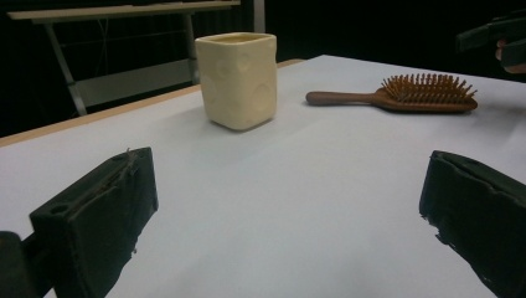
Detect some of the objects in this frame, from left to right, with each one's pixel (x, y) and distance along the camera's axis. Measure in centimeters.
1. cream ceramic cup: [237, 71]; 30.7 cm
2. white folding table: [307, 201]; 23.3 cm
3. brown wooden hairbrush: [436, 93]; 38.3 cm

